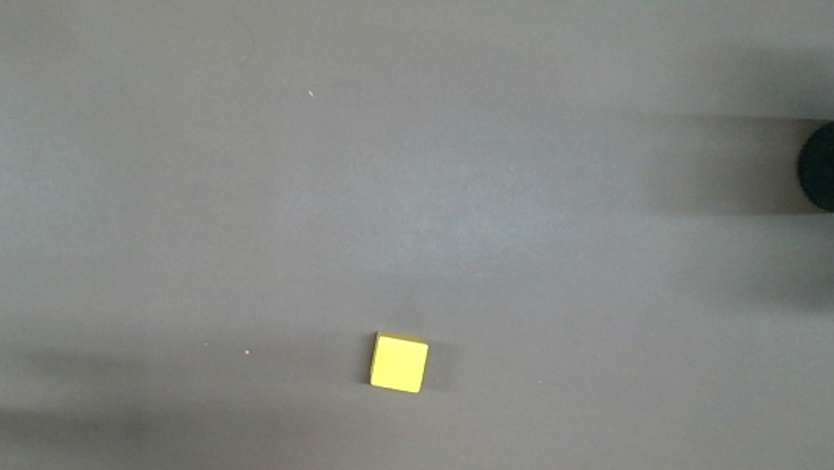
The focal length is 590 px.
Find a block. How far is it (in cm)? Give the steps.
Position in the image: (398, 362)
Edges: (370, 358), (426, 367)
Size in the image = sqrt((426 - 370)**2 + (367 - 358)**2) = 57 px
Real size ~ 5.5 cm
Depth = focal length * real size / size in the image = 590 * 5.5 / 57 = 56.9 cm
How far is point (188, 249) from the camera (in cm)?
61.6
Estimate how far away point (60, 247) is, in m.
0.616
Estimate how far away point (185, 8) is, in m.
0.589
